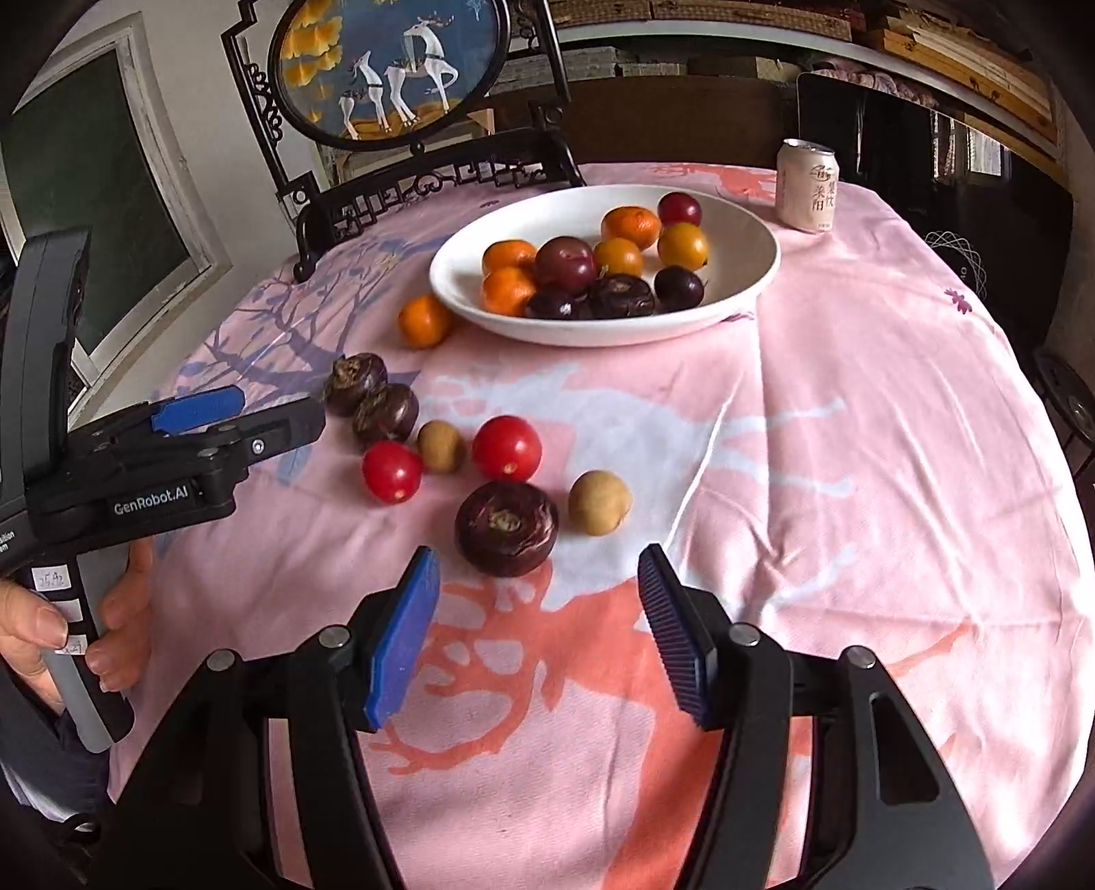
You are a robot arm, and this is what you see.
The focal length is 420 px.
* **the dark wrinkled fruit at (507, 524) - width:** 4 centimeters.
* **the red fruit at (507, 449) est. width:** 3 centimeters.
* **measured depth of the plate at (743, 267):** 25 centimeters.
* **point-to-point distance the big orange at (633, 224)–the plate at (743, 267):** 9 centimeters.
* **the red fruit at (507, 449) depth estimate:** 17 centimeters.
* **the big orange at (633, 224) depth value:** 28 centimeters.
